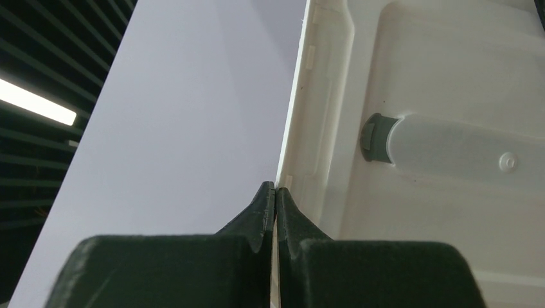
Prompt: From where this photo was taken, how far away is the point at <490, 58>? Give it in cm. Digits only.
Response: 16.6

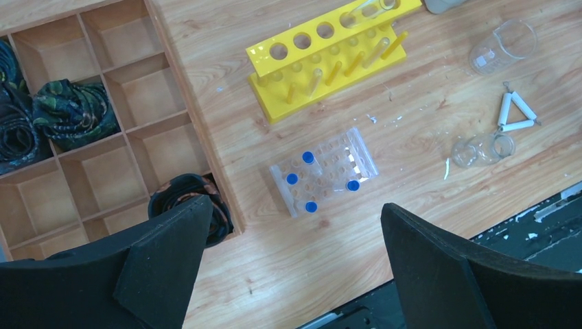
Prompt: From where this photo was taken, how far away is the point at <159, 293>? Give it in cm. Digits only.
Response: 9.7

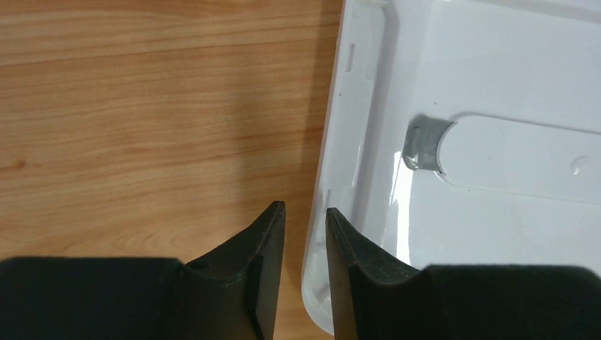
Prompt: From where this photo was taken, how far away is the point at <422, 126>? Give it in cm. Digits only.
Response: 16.3

